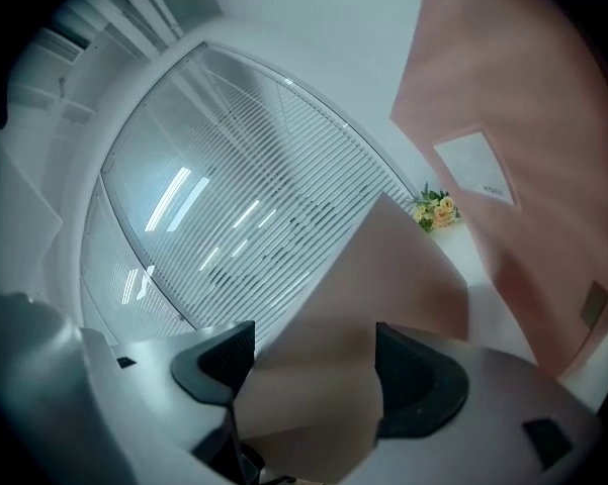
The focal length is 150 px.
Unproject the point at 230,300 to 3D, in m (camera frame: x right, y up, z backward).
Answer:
(-0.306, -0.237, -0.575)

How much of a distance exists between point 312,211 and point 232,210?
298mm

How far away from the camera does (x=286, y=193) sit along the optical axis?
0.537m

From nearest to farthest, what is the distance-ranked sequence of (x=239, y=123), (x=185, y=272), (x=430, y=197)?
(x=430, y=197) < (x=239, y=123) < (x=185, y=272)

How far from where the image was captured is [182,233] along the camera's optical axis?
556mm

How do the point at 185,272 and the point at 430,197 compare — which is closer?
the point at 430,197

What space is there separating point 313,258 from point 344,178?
0.315m

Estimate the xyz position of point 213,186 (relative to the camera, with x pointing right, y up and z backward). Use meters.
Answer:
(-0.350, 0.219, -0.533)

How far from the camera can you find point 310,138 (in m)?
0.520

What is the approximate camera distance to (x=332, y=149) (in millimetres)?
520

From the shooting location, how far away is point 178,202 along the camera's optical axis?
0.543 metres

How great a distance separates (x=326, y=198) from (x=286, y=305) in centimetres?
43.2

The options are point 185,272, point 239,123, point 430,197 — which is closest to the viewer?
point 430,197

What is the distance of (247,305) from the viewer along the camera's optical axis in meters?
0.573

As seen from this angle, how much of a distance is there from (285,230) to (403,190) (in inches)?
18.52

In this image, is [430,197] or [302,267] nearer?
[430,197]

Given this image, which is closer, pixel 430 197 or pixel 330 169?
pixel 430 197

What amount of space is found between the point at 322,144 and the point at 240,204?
14.90 inches

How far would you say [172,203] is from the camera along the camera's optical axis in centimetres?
54.5

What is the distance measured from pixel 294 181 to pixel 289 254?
0.869 ft

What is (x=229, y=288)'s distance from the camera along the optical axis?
571 millimetres

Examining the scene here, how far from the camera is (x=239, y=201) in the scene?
0.539 m

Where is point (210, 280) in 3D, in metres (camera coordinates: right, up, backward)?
(-0.385, -0.154, -0.571)
